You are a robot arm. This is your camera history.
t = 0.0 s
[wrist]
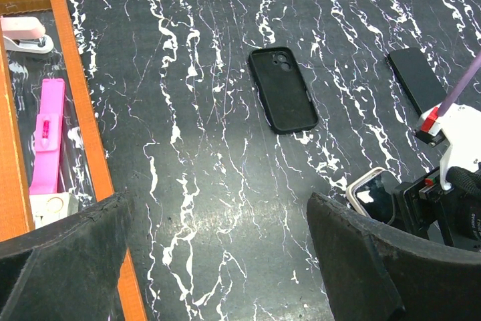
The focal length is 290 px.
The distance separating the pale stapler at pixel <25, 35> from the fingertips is 0.374 m.
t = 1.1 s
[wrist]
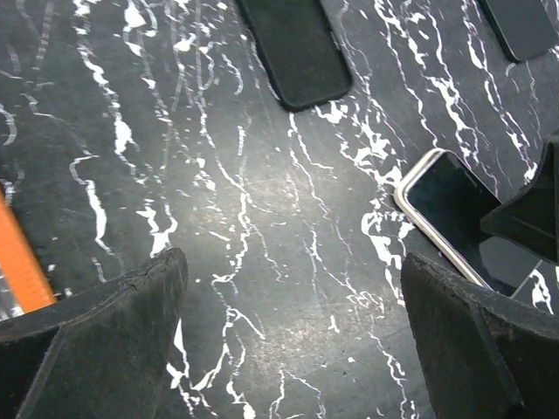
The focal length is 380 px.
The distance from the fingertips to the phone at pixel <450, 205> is 0.263 m.
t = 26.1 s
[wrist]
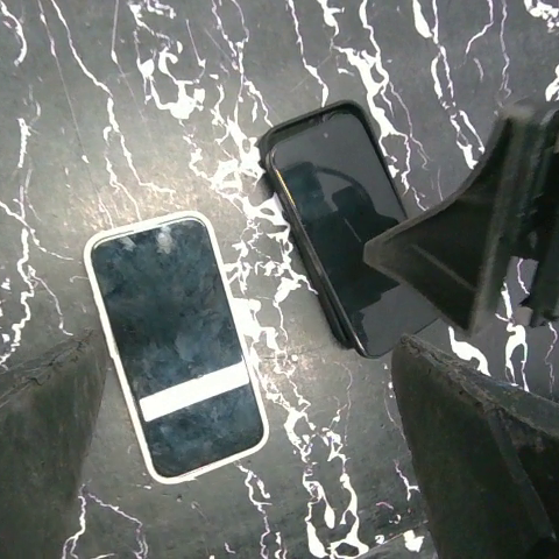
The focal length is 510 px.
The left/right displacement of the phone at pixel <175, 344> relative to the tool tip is 0.045 m to the left.
